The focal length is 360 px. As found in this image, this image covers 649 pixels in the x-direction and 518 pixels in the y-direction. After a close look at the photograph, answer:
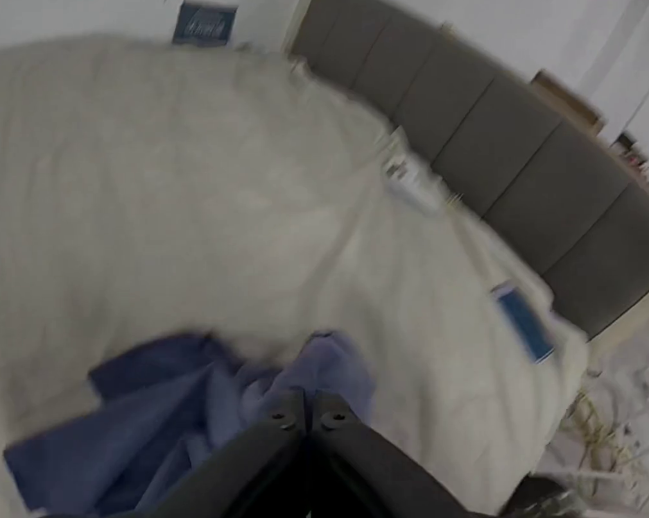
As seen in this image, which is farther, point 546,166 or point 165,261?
point 546,166

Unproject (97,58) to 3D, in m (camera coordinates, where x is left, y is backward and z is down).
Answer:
(0.444, -0.545, -0.389)

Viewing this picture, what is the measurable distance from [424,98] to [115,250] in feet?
2.16

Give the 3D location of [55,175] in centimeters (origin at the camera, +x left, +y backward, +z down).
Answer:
(31.8, -34.6, -9.4)

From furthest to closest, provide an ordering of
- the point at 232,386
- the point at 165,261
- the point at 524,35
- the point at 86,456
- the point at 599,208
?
the point at 524,35
the point at 599,208
the point at 165,261
the point at 232,386
the point at 86,456

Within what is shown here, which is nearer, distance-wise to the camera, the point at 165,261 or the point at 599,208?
the point at 165,261

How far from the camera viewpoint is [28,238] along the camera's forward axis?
0.29 metres

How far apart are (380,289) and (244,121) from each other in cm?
35.4

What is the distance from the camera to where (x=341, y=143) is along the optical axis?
0.62 m

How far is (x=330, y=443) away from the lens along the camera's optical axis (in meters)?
0.08

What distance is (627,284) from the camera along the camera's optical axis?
18.82 inches

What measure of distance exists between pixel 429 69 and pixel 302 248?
52.0cm

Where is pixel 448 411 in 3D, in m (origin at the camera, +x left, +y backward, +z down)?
(-0.138, -0.370, 0.171)

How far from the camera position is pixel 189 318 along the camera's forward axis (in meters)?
0.32

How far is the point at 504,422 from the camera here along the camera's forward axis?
38.9cm

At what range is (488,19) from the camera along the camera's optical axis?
152.7 centimetres

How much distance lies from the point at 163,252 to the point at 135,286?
0.05m

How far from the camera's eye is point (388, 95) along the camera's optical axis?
769 mm

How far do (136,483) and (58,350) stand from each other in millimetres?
131

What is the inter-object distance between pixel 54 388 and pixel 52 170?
10.52 inches

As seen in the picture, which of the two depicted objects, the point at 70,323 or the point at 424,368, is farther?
the point at 424,368

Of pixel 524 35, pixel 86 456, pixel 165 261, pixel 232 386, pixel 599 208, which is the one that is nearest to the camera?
pixel 86 456

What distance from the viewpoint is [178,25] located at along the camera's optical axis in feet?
2.71
